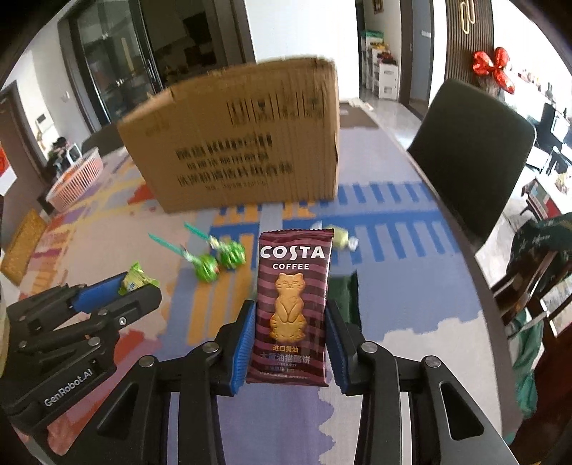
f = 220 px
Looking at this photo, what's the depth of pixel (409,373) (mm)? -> 65mm
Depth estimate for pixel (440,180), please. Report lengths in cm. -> 55cm
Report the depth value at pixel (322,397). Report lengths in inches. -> 5in
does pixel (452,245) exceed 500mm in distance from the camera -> no
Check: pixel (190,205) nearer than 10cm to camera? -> no
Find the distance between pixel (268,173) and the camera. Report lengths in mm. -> 218mm
